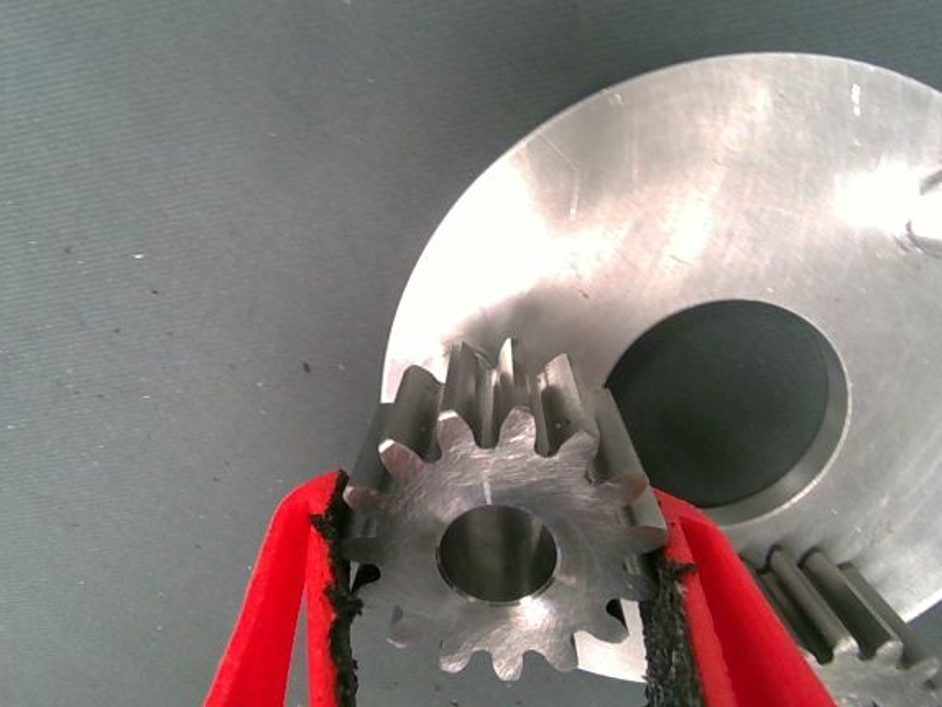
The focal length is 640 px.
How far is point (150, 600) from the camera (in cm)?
15.5
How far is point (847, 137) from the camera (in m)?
0.109
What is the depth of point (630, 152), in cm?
11.1
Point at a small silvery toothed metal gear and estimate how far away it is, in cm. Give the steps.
Position in the image: (508, 513)
Opposite edges: (376, 567), (634, 455)
Size in the image = √((634 − 376)² + (567 − 455)²) = 281 px
Real size ≈ 3.6 cm
Distance from the camera = focal length × real size ÷ size in the image = 640 × 3.6 ÷ 281 = 8.2 cm
